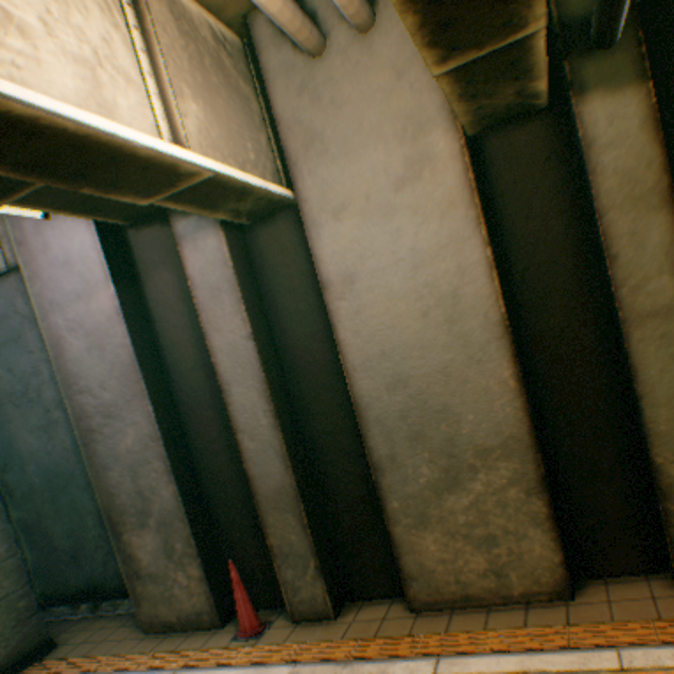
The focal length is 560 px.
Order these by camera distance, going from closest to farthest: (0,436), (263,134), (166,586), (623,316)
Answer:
(623,316) < (263,134) < (166,586) < (0,436)

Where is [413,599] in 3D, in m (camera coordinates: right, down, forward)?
(0.76, 2.59, 5.24)

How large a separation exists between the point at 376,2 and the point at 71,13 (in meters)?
2.53

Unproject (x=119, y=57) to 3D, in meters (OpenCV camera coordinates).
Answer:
(-1.36, -1.70, 3.82)

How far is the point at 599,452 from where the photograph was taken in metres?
4.92

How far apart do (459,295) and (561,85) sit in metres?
1.84

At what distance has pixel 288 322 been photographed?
590 centimetres

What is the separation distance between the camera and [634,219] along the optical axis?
4424 mm

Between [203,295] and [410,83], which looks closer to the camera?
[410,83]

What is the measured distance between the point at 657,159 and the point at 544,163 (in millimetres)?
884

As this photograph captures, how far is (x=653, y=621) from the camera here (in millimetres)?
4078

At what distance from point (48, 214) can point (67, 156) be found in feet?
8.23

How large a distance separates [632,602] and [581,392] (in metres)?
1.82

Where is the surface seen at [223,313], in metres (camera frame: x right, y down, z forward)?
(-1.13, -0.20, 5.73)

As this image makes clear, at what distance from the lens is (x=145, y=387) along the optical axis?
20.2 ft

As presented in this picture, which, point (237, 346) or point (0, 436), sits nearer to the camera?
point (237, 346)

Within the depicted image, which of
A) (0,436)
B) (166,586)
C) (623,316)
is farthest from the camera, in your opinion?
(0,436)

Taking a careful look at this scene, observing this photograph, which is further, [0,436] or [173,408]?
[0,436]

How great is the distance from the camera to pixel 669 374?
4.38 m

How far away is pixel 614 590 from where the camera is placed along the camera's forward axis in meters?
4.69

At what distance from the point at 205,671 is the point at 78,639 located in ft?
8.93

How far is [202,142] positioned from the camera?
4.50 meters

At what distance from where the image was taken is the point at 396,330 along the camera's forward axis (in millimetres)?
5139
